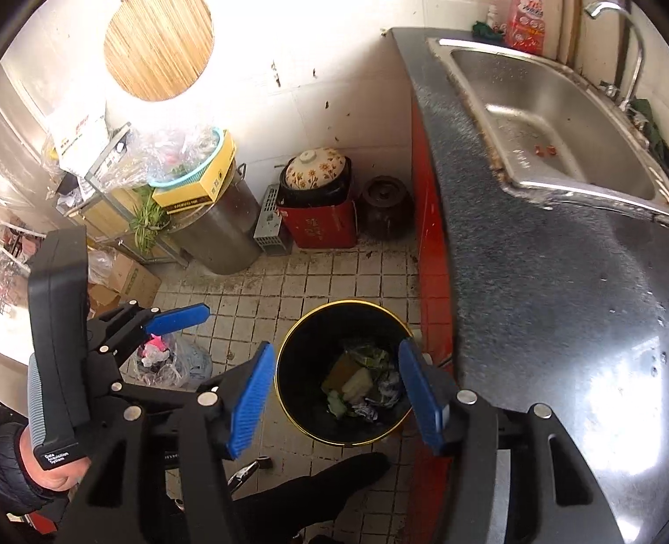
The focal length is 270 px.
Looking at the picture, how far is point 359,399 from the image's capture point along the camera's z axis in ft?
1.811

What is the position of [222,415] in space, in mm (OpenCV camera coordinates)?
(-35, 44, 69)

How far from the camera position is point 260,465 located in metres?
0.741

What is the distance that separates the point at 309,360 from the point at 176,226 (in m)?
0.705

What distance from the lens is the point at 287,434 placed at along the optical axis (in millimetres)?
823

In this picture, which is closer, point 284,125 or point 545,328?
point 545,328

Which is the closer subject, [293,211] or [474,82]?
[474,82]

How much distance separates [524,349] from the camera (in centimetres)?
13.7

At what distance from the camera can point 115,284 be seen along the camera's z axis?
1029 mm

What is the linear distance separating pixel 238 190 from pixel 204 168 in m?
0.222

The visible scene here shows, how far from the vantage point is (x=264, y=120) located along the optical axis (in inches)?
34.15

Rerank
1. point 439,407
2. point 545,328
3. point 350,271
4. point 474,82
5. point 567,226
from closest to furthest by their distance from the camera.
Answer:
1. point 439,407
2. point 545,328
3. point 567,226
4. point 474,82
5. point 350,271

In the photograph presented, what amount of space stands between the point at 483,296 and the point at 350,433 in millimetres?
402

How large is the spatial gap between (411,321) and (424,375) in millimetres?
883

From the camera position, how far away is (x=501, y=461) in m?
0.106

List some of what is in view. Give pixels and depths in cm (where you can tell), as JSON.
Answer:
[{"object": "steel sink", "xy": [557, 124]}, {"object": "filled plastic bag", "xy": [170, 361], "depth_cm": 80.6}, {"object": "black countertop", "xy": [535, 277], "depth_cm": 15.5}]

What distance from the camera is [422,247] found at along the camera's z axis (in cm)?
76.9

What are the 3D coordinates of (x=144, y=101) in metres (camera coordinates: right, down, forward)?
(-0.769, -0.692, 0.716)
